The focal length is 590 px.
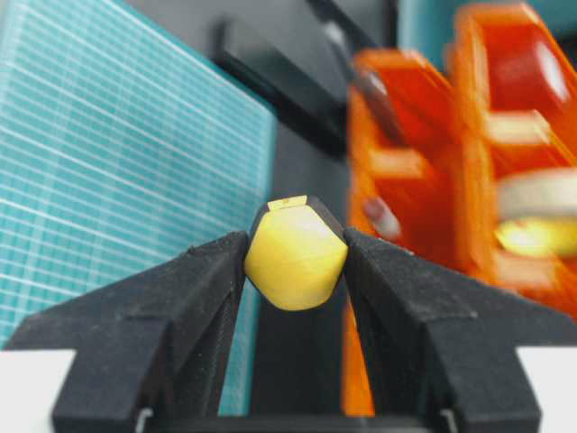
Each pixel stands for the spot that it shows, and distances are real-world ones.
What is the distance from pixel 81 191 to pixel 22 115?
71 millimetres

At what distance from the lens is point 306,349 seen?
65.6 cm

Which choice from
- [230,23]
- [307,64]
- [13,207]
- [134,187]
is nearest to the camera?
[13,207]

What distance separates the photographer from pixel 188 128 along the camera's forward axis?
21.99 inches

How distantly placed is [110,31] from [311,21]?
0.329 m

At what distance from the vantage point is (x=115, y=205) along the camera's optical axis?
1.561 ft

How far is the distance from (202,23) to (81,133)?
19.5cm

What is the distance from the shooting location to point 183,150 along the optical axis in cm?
54.9

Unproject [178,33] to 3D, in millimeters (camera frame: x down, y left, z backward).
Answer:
(-180, 101, -550)

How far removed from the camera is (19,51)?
16.45 inches

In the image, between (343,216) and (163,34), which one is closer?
(163,34)

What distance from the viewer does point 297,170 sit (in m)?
0.693

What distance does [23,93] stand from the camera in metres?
0.415

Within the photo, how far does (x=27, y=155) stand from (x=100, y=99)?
85mm

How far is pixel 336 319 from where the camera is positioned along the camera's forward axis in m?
0.713

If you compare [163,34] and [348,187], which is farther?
[348,187]

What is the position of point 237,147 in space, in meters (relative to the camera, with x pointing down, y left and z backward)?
(-0.081, 0.050, -0.612)

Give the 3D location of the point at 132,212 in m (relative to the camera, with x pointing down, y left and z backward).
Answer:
(-0.011, 0.127, -0.488)

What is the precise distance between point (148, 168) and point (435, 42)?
58.2 cm

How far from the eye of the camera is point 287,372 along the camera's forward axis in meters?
0.622

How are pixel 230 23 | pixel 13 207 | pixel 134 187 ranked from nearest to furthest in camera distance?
pixel 13 207, pixel 134 187, pixel 230 23

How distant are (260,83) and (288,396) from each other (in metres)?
0.336

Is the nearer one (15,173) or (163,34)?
(15,173)
